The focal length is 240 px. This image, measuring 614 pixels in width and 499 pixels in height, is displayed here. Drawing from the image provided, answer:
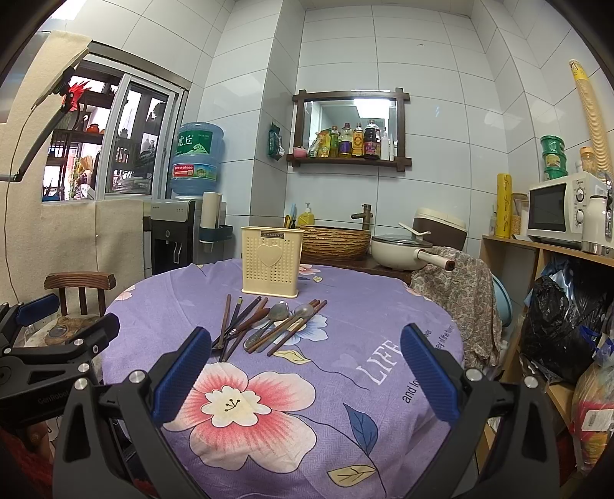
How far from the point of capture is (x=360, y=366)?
27.1 centimetres

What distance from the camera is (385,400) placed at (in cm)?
20.6

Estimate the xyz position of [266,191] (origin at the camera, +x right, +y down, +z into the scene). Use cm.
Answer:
(-22.9, -38.4, 127.7)

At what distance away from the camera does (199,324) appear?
358mm

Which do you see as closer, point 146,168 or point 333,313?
point 333,313

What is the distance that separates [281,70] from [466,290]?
161.9cm

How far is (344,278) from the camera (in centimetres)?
72.2

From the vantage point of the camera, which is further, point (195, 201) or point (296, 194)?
point (296, 194)

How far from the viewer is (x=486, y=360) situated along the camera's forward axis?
75.3cm

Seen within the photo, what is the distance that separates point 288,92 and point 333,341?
1.581 metres

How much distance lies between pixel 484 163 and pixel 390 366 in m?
1.459

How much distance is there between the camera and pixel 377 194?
1323 mm

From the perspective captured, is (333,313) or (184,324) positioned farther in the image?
(333,313)

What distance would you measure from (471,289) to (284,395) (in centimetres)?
90.9

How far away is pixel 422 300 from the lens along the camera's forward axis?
543mm

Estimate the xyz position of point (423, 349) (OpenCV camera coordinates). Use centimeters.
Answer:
(5.0, 3.9, 8.7)

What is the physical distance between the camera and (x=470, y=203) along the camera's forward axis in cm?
113.5

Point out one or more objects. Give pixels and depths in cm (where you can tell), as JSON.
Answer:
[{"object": "microwave", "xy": [556, 215]}, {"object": "cream perforated utensil holder", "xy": [271, 262], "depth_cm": 52.6}]
